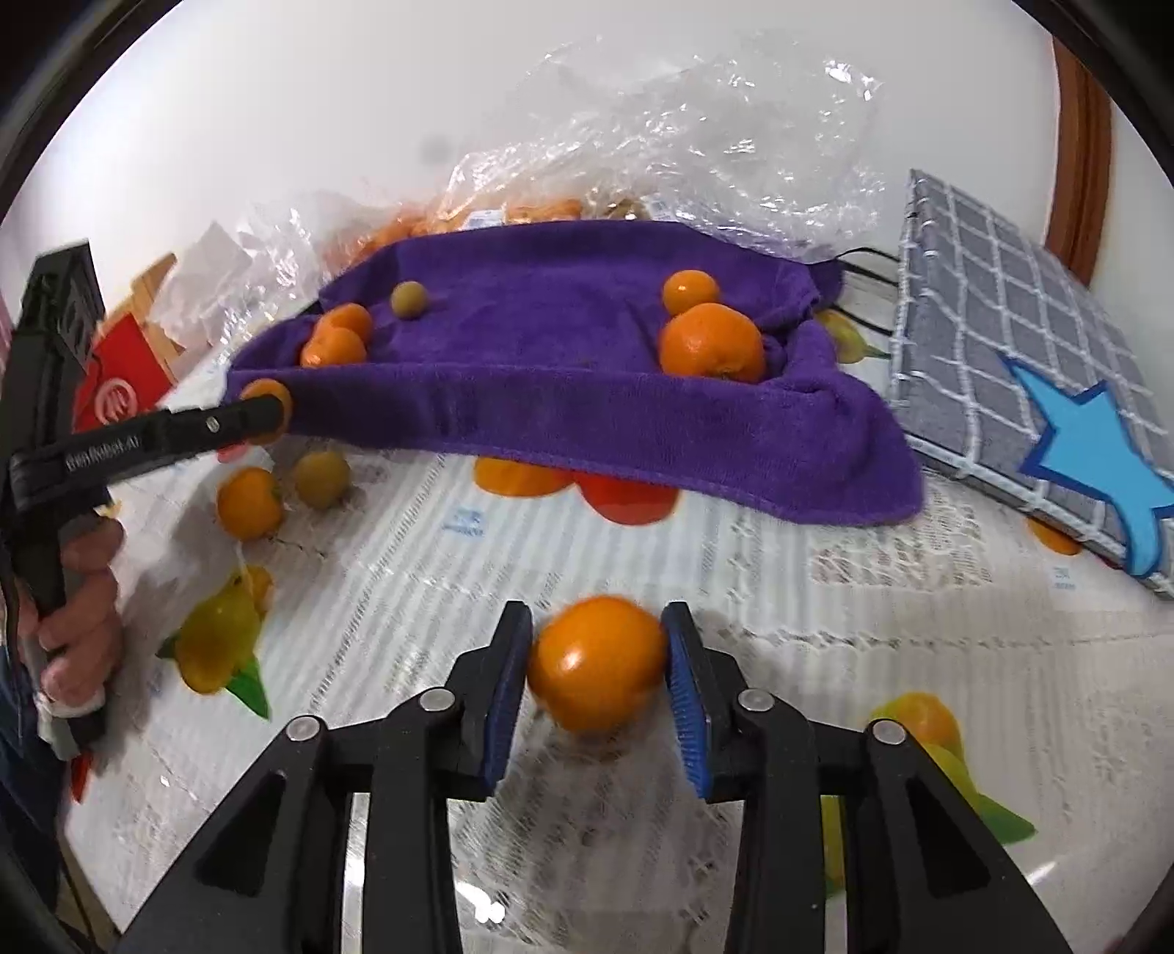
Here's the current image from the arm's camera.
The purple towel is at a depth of 23.0 centimeters.
